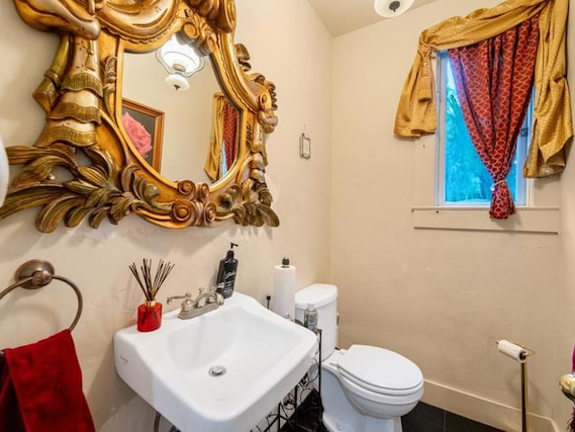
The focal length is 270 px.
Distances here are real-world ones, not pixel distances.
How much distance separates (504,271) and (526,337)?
14.7 inches

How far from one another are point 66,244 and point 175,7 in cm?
84

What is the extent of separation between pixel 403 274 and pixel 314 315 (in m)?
0.81

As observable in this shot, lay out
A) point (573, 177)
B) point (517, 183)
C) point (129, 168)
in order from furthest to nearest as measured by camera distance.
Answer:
1. point (517, 183)
2. point (573, 177)
3. point (129, 168)

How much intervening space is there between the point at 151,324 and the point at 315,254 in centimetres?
123

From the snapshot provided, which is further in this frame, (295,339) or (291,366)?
(295,339)

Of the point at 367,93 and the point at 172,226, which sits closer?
the point at 172,226

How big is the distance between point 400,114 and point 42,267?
194 centimetres

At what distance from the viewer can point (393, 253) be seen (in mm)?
1863

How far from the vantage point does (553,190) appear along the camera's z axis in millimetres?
1451

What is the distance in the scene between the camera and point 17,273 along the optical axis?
2.05ft

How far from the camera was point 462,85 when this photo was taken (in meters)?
1.66

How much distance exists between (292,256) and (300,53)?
1267mm

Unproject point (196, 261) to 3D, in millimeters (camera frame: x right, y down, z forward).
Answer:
(-354, 177, 1051)

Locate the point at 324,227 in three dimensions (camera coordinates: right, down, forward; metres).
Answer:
(0.28, 0.08, 2.01)

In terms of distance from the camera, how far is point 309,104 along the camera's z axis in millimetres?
1797

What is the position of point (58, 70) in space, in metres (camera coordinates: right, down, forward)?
(-0.57, -0.36, 0.67)

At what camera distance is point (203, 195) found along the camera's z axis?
1.04m

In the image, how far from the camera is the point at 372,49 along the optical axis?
6.38 feet

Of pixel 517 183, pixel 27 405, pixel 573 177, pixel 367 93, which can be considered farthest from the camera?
pixel 367 93

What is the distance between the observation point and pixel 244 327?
105cm

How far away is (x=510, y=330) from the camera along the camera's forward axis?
156 centimetres

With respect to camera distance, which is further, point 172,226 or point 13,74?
point 172,226
